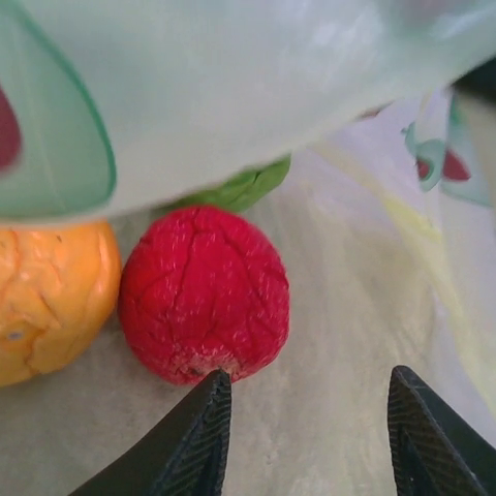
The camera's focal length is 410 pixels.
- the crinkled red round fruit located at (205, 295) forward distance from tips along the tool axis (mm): 40
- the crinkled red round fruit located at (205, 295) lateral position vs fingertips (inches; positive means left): 1.3
